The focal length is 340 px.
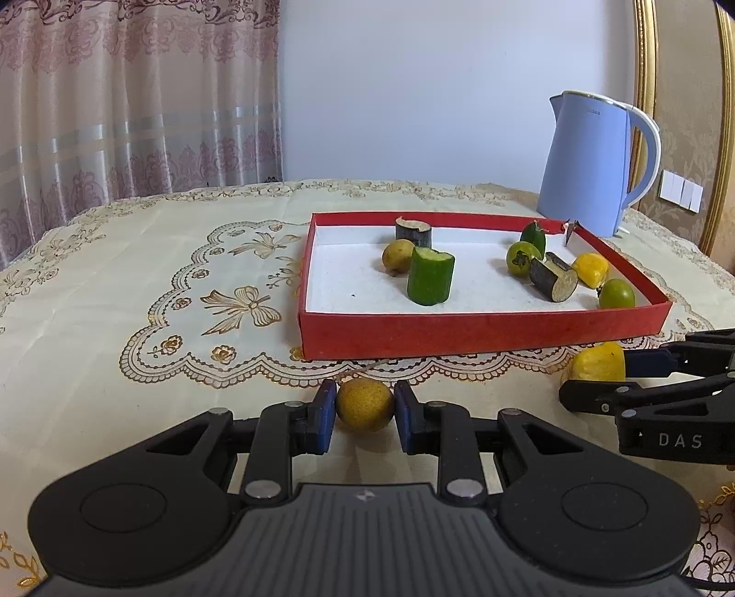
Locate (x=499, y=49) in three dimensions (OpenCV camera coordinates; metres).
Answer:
(0.438, -0.834, 0.828)

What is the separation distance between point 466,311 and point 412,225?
4.12 inches

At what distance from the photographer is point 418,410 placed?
0.351ft

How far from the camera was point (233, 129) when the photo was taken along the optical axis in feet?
3.41

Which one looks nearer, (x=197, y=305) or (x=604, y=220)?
(x=197, y=305)

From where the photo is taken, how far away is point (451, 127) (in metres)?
1.05

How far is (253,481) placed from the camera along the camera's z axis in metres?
0.06

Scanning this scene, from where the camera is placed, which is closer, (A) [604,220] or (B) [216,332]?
(B) [216,332]

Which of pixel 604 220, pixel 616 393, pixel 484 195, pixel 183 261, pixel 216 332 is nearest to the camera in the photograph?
pixel 616 393

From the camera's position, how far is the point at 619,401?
0.13 m

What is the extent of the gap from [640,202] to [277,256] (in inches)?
40.72

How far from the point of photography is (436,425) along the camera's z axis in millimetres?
98

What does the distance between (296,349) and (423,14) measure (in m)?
1.22

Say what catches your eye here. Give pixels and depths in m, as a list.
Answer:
- pink patterned curtain [138,92]: 0.646 m
- cream tablecloth [138,285]: 0.278 m
- pale blue kettle [586,161]: 0.418 m
- shallow red tray [483,333]: 0.200 m
- round brownish-yellow fruit [365,404]: 0.133 m
- brownish fruit [398,256]: 0.285 m

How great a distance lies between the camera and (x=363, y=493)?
0.195 feet

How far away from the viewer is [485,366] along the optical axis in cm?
20.7

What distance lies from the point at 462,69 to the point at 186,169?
36.93 inches

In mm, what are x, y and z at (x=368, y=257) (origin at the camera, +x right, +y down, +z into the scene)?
(3, -46, 327)
